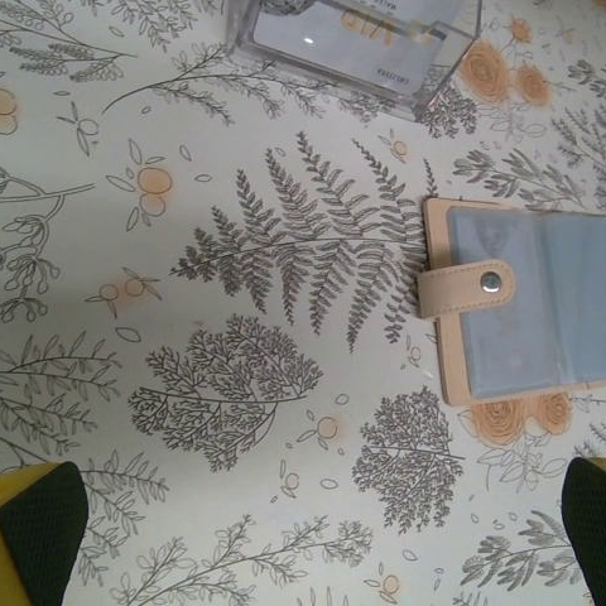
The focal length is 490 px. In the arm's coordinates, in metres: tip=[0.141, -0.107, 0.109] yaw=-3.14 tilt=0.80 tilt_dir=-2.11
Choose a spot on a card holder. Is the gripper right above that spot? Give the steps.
Card holder: pixel (527, 291)
Going straight down, the gripper lands at: (195, 448)
Error right in the image ≈ 0.168 m
Error up in the image ≈ 0.072 m
Image right, in the arm's axes = (cos(yaw), sin(yaw)) = (cos(-3.14), sin(-3.14)) = (-1.000, -0.002)
Image up, in the arm's axes = (-sin(yaw), cos(yaw)) = (0.002, -1.000)
Move = error right * image right + error up * image up = 0.168 * (-1.000, -0.002) + 0.072 * (0.002, -1.000) = (-0.168, -0.072) m
Target = tip + move = (0.141, -0.107) + (-0.168, -0.072) = (-0.027, -0.179) m
Distance to move = sqrt((-0.168)^2 + (-0.072)^2) = 0.183 m
Lined up (within 0.02 m)? 0.183 >= 0.02, so no
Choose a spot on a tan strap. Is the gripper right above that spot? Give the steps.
Tan strap: pixel (451, 289)
Going straight down, the gripper lands at: (195, 448)
Error right in the image ≈ 0.109 m
Error up in the image ≈ 0.065 m
Image right, in the arm's axes = (cos(yaw), sin(yaw)) = (cos(-3.14), sin(-3.14)) = (-1.000, -0.002)
Image up, in the arm's axes = (-sin(yaw), cos(yaw)) = (0.002, -1.000)
Move = error right * image right + error up * image up = 0.109 * (-1.000, -0.002) + 0.065 * (0.002, -1.000) = (-0.109, -0.065) m
Target = tip + move = (0.141, -0.107) + (-0.109, -0.065) = (0.032, -0.172) m
Distance to move = sqrt((-0.109)^2 + (-0.065)^2) = 0.127 m
Lined up (within 0.02 m)? 0.127 >= 0.02, so no
